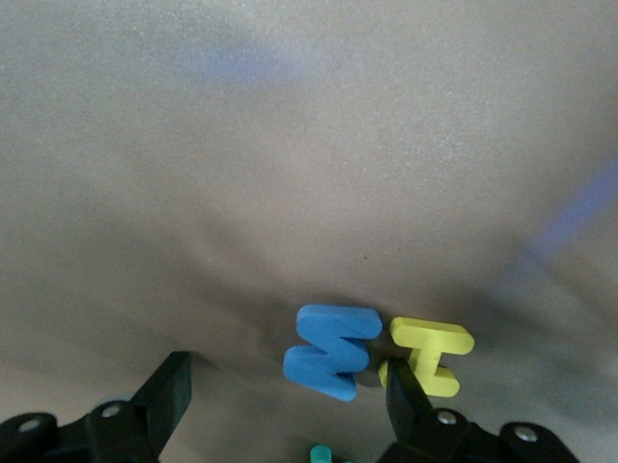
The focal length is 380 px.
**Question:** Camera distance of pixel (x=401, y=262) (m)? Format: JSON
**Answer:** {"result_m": 0.140}

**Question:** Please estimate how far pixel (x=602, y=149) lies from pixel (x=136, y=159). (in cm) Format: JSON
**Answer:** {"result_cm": 16.2}

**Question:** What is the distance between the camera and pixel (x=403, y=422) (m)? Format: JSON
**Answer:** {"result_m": 0.123}

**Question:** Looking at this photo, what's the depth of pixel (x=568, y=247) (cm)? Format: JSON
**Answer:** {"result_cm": 14.1}

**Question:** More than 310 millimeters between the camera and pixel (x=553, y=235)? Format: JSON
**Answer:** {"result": false}

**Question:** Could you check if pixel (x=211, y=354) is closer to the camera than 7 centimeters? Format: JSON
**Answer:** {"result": false}

